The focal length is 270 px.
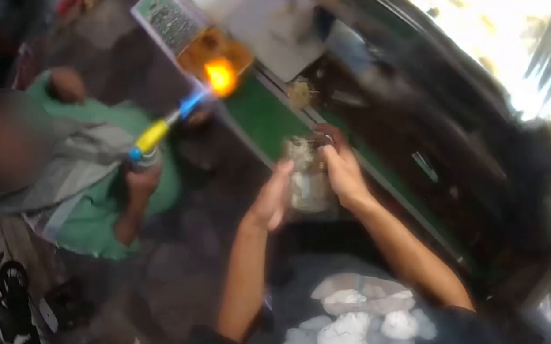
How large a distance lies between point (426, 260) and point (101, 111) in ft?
2.823

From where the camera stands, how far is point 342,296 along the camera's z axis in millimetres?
365

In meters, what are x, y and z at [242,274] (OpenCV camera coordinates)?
(-0.062, 0.173, 0.439)

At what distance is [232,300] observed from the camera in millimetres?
423

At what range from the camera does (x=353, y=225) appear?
0.554 m

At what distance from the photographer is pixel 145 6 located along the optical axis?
2.464ft

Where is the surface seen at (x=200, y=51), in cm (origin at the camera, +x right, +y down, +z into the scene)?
(-22.3, -33.0, 68.9)

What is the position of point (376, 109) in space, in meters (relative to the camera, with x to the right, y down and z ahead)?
(0.221, -0.140, 0.560)

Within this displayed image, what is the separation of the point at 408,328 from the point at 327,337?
0.314 ft

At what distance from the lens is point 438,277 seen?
345 millimetres

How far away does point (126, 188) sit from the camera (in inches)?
24.11

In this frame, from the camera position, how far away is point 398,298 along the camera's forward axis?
0.305 m

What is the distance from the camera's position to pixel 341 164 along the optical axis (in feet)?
1.353

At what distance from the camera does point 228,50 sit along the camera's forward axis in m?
0.634
